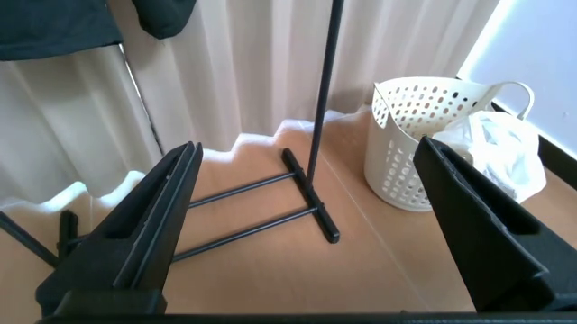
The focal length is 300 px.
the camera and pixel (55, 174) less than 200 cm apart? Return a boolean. true
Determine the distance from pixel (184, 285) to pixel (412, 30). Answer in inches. about 46.3 in
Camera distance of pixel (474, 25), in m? about 1.228 m
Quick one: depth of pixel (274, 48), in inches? about 35.6 in
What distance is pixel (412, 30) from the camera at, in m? about 1.111 m
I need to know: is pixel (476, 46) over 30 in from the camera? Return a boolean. true
